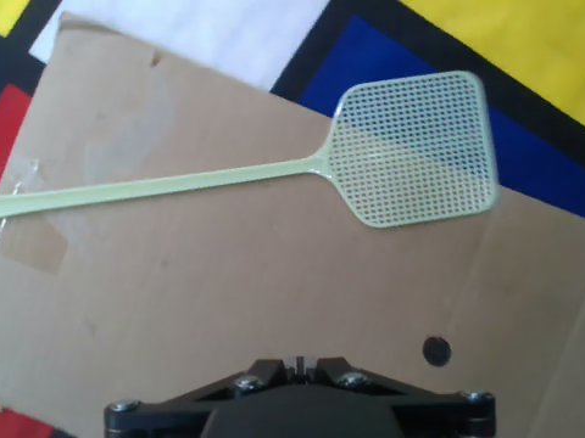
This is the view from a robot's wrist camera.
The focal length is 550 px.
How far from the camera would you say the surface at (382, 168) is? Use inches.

16

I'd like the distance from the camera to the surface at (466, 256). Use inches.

16

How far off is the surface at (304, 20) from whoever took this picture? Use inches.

16

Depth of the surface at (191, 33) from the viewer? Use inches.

16

